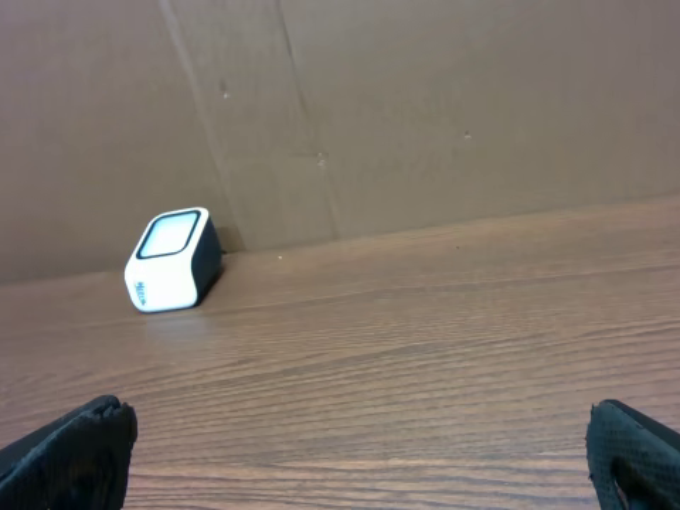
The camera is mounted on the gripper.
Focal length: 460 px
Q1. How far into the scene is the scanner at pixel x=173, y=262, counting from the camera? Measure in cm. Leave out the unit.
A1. 56.1

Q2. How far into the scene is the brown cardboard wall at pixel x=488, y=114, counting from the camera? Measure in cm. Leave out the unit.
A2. 54.6

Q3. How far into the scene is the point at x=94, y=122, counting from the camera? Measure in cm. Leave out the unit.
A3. 66.2

